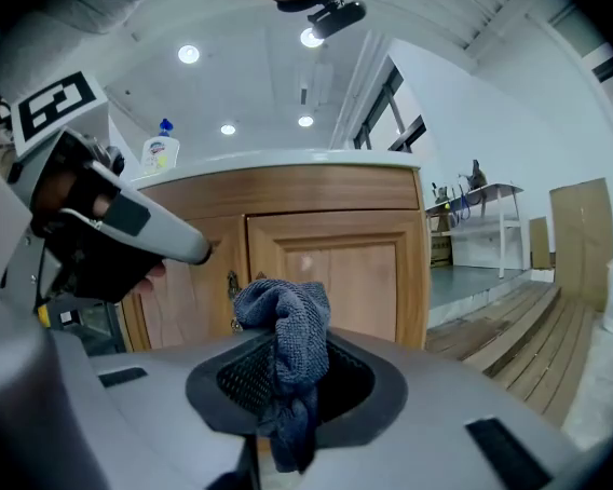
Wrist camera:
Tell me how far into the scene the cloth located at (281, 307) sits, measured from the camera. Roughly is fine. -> Somewhere near 8 centimetres.
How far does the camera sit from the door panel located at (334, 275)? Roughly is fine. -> Estimated at 23 centimetres.
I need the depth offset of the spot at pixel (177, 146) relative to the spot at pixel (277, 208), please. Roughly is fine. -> 8 centimetres more distance.
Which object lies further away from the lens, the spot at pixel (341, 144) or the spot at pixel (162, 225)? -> The spot at pixel (341, 144), I'd say.
